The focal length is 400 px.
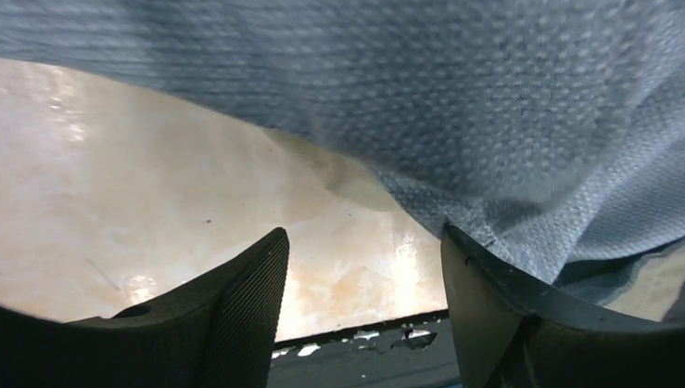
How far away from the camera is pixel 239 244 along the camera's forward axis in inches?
6.92

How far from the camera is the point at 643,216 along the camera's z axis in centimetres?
19.1

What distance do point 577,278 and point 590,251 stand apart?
3.6cm

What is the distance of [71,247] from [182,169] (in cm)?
5.5

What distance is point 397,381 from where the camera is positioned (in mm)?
242

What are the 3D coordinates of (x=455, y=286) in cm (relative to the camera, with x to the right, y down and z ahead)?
(3.6, 3.0, 12.7)

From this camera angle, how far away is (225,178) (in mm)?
160

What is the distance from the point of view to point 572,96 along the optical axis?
10.9cm

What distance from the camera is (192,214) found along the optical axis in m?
0.17

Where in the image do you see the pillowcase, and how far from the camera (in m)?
[521,101], 0.110 m

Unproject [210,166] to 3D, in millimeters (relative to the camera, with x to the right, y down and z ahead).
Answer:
(-50, -11, 157)

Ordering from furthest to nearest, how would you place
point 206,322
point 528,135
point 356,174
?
point 356,174
point 528,135
point 206,322

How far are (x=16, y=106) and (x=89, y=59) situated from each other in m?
0.06

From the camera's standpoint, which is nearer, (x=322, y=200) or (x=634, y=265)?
(x=322, y=200)

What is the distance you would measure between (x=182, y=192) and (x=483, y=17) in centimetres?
12.4

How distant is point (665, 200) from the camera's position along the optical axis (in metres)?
0.19

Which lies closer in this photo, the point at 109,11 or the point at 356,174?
the point at 109,11

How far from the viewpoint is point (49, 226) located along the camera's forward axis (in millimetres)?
156
